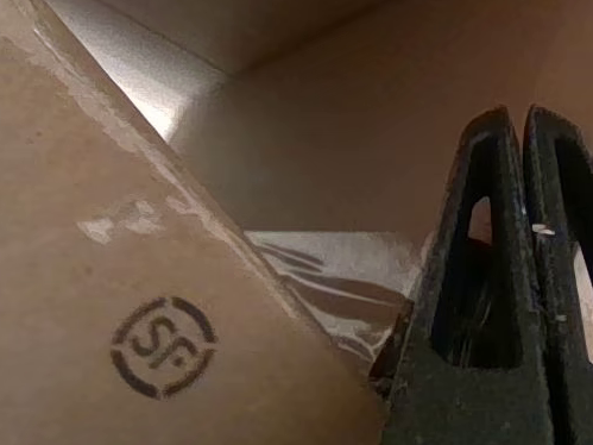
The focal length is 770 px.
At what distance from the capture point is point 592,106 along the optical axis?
143 millimetres

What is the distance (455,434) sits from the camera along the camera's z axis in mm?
76

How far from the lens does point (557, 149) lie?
0.389ft

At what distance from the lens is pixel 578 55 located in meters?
0.155

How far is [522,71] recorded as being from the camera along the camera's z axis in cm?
16.8
